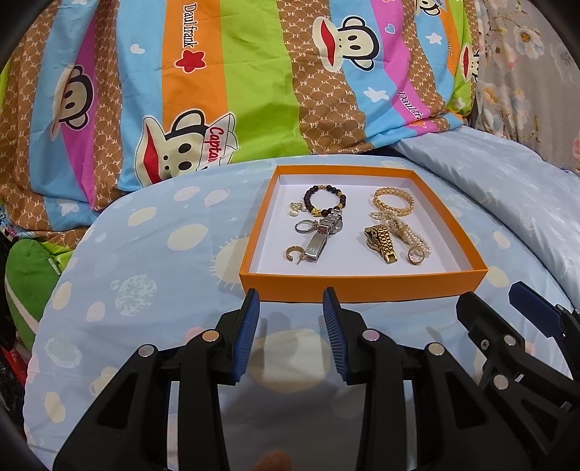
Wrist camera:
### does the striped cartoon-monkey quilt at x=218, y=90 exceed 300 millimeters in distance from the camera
yes

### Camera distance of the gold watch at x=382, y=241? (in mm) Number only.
196

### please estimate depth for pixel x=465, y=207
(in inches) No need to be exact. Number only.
10

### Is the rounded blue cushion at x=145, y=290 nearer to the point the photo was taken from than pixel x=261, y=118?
yes

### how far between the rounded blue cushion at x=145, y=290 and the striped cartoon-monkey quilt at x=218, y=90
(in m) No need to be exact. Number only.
0.39

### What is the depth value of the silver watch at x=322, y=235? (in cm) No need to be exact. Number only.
21

